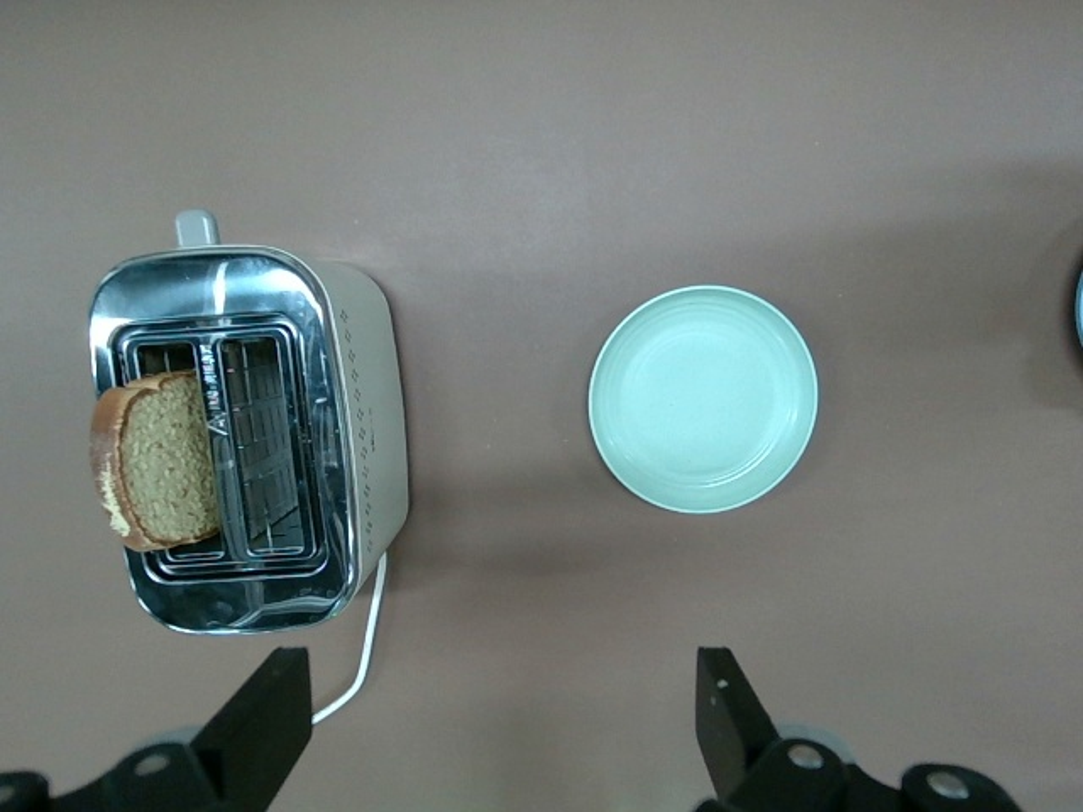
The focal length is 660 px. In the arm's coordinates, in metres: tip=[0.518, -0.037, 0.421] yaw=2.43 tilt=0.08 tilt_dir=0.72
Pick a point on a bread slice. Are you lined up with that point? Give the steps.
Bread slice: pixel (153, 464)
Spot straight below the gripper: (541, 400)
Gap right in the picture ≈ -0.226 m
Gap up in the picture ≈ -0.002 m
Picture right, in the arm's axes = (cos(yaw), sin(yaw)) = (cos(2.43), sin(2.43)) = (-0.757, 0.653)
Picture up, in the arm's axes = (-sin(yaw), cos(yaw)) = (-0.653, -0.757)
Move = gap right × picture right + gap up × picture up = -0.226 × (-0.757, 0.653) + (-0.002) × (-0.653, -0.757) = (0.172, -0.146) m
Goal = tip + move = (0.518, -0.037) + (0.172, -0.146) = (0.690, -0.183) m
Distance to move = √(0.172² + (-0.146)²) = 0.226 m
Lined up (within 0.02 m)? 0.226 ≥ 0.02, so no
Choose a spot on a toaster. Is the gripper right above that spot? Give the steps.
Toaster: pixel (283, 337)
Spot straight below the gripper: (541, 400)
Gap right in the picture ≈ -0.153 m
Gap up in the picture ≈ 0.070 m
Picture right, in the arm's axes = (cos(yaw), sin(yaw)) = (cos(2.43), sin(2.43)) = (-0.757, 0.653)
Picture up, in the arm's axes = (-sin(yaw), cos(yaw)) = (-0.653, -0.757)
Move = gap right × picture right + gap up × picture up = -0.153 × (-0.757, 0.653) + 0.070 × (-0.653, -0.757) = (0.070, -0.153) m
Goal = tip + move = (0.518, -0.037) + (0.070, -0.153) = (0.588, -0.190) m
Distance to move = √(0.070² + (-0.153)²) = 0.168 m
Lined up (within 0.02 m)? 0.168 ≥ 0.02, so no
